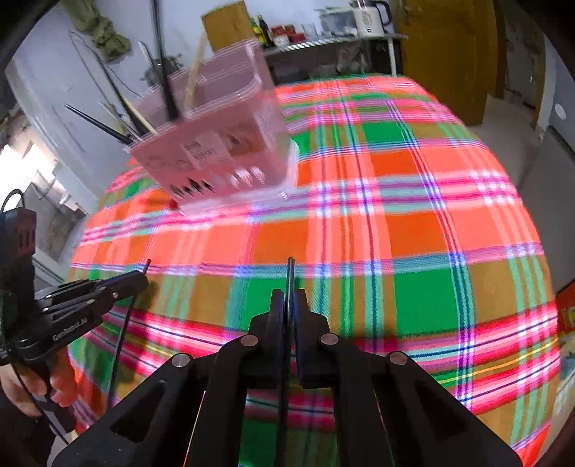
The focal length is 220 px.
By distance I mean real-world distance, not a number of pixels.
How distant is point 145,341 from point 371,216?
236 millimetres

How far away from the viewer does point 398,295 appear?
129mm

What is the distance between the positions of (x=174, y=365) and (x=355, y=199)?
174mm

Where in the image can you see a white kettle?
[366, 15]

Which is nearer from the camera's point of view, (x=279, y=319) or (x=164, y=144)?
(x=279, y=319)

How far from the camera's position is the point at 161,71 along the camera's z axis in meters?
0.11

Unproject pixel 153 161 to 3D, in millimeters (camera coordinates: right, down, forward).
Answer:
(-128, -77, 178)

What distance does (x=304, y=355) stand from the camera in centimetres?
7.3

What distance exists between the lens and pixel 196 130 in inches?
5.85

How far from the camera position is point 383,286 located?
0.446 feet

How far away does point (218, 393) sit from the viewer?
52mm

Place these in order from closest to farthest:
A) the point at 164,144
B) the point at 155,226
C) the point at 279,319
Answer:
the point at 279,319
the point at 164,144
the point at 155,226

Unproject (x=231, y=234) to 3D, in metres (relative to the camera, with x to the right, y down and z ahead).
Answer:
(-0.050, -0.007, 0.203)

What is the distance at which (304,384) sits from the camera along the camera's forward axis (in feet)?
0.21

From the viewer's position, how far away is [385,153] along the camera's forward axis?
0.20 metres

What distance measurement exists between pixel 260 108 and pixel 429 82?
1.55 metres

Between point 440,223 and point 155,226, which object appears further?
point 155,226

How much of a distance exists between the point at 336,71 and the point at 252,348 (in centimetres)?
160.2
